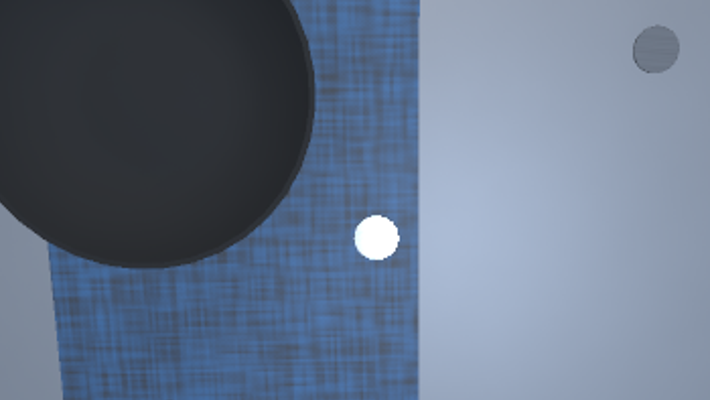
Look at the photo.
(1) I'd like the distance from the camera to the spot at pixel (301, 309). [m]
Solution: roughly 0.368 metres
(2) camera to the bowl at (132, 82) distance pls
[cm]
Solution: roughly 35.2 centimetres
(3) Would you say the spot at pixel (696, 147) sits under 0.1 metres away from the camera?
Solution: nope
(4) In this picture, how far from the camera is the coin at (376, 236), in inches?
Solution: roughly 14.2 inches
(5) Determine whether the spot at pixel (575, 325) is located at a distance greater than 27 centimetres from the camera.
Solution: yep
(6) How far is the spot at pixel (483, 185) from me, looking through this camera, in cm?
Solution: roughly 35.8 centimetres
